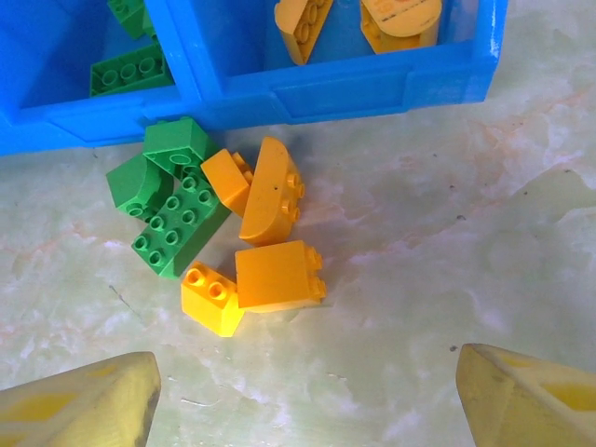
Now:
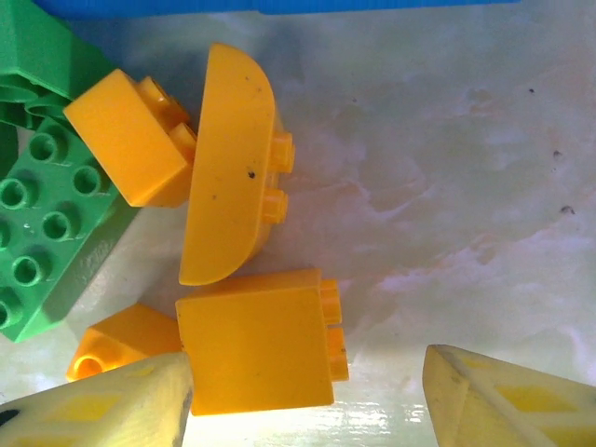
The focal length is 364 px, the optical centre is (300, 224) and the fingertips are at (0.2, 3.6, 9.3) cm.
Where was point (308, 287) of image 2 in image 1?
[298, 241]
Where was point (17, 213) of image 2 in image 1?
[171, 212]
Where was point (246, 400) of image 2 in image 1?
[266, 296]
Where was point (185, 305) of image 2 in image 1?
[240, 253]
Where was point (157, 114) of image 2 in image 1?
[239, 166]
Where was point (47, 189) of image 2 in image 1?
[186, 201]
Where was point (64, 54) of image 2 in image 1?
[204, 143]
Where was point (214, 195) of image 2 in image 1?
[258, 197]
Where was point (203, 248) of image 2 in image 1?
[251, 221]
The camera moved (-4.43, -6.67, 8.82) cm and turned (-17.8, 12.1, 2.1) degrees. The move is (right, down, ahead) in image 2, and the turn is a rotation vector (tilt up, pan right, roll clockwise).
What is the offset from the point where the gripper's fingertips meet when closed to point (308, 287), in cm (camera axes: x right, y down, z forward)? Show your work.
In image 1: (298, 241)
Lens distortion: small
With the camera's turn undone = (298, 241) rotated by (17.8, -12.1, -2.1) degrees = (216, 126)
Parallax in y = 126 - 287 = -161 px
Pixels from centre = 126 - 224 = -98 px
Depth = (focal length * move down - pixels from centre * move ahead) / parallax = (364 * (-6.67) - (-98) * 8.82) / (-161) = (-2427.88 - (-864.36)) / (-161) = -1563.52 / (-161) = 9.7 cm
Right of the camera = (x - centre x) * depth / focal length = (308 - 300) * 9.7 / 364 = 0.2 cm
Down from the camera = (y - centre y) * depth / focal length = (287 - 224) * 9.7 / 364 = 1.7 cm
From the fingertips = (right, down, depth) - fingertips = (0.2, 1.7, 9.7) - (0.2, 3.6, 9.3) = (0.0, -1.9, 0.4) cm
Between the fingers? maybe
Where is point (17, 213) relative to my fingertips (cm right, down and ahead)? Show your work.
In image 1: (171, 212)
Lens distortion: small
With the camera's turn undone = (171, 212) rotated by (17.8, -12.1, -2.1) degrees = (61, 93)
Parallax in y = 93 - 213 = -120 px
Pixels from centre = 93 - 224 = -131 px
Depth = (focal length * move down - pixels from centre * move ahead) / parallax = (364 * (-6.67) - (-131) * 8.82) / (-120) = (-2427.88 - (-1155.42)) / (-120) = -1272.46 / (-120) = 10.6 cm
Right of the camera ~ -8.4 cm
Down from the camera ~ -0.3 cm
From the fingertips = (right, down, depth) - fingertips = (-8.4, -0.3, 10.6) - (0.2, 3.6, 9.3) = (-8.6, -3.9, 1.3) cm
Between the fingers? no
